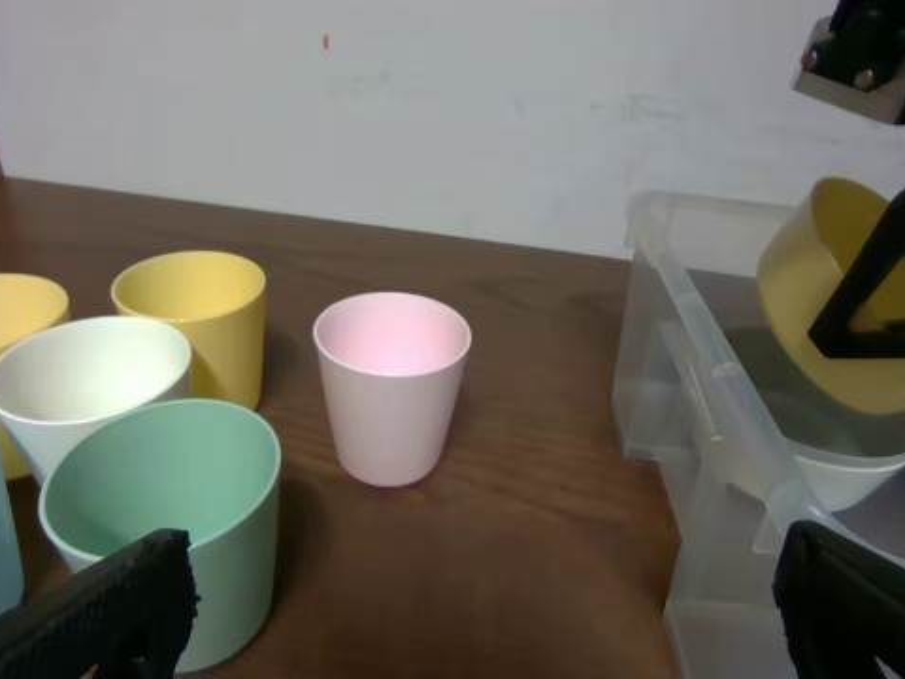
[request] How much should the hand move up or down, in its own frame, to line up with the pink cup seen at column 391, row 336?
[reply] 7.6 cm down.
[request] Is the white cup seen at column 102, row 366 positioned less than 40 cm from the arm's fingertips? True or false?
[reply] True.
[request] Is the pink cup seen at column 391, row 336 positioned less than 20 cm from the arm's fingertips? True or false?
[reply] False.
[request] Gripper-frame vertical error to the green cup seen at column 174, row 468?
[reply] 8.7 cm down.
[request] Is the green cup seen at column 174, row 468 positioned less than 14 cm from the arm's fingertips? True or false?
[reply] False.
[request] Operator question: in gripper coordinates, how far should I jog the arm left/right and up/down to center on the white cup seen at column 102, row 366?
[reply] 17.8 cm left and 6.7 cm down.
